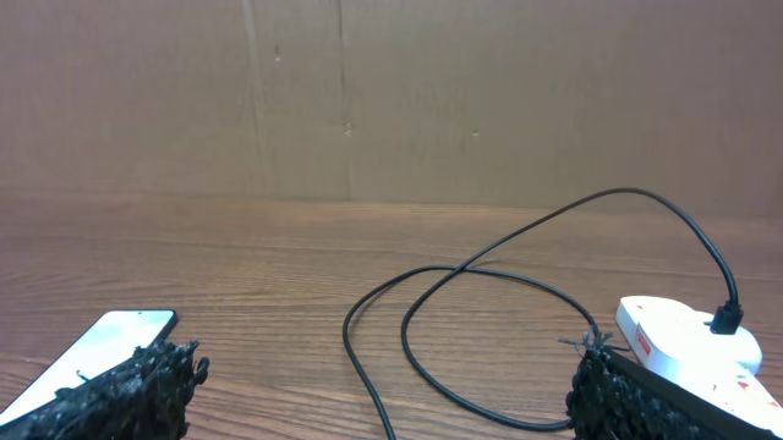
Operator: Ignoring left-right and up-down, how far ahead of the fingers along the approach axis is the phone, in cm?
Robot: 22.0
Operator: side-to-side offset of the phone from fingertips
In cm, please. Positive means right.
Robot: -24.7
